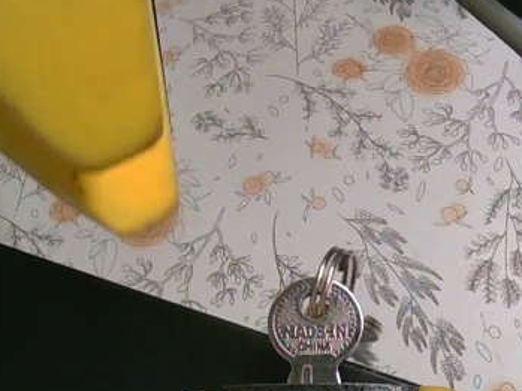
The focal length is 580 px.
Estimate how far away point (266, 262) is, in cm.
32.0
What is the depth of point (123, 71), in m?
0.08
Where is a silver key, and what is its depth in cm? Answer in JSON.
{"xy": [316, 345], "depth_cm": 9.6}
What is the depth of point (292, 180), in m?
0.35
